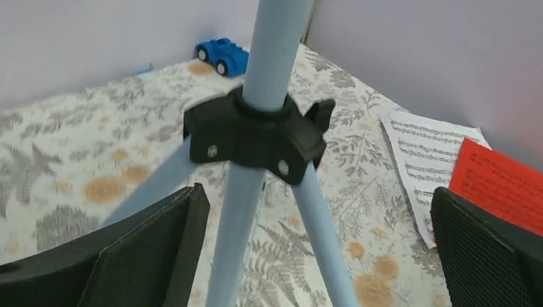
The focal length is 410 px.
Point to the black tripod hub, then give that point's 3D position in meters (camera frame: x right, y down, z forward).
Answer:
(256, 132), at (-0.006, -0.009, 0.177)

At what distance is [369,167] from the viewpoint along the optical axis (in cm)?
58.9

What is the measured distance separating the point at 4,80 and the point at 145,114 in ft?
0.531

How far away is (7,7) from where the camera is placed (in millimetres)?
476

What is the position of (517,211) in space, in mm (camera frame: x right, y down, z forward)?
(369, 88, 572)

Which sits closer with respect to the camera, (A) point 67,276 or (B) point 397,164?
(A) point 67,276

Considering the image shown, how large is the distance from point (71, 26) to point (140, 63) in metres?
0.125

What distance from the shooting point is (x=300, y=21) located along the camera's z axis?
15.5 centimetres

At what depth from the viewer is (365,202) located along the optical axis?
1.752ft

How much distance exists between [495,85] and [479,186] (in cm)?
20.2

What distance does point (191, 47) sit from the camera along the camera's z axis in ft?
2.327

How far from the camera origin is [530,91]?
2.099ft

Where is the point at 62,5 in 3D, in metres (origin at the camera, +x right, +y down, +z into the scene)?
(-0.249, -0.178, 0.515)

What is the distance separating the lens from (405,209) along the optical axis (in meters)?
0.537

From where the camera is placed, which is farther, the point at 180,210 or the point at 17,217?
the point at 17,217

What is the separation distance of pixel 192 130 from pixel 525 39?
65.1 centimetres

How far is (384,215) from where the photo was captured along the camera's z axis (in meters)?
0.522

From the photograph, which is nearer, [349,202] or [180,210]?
[180,210]
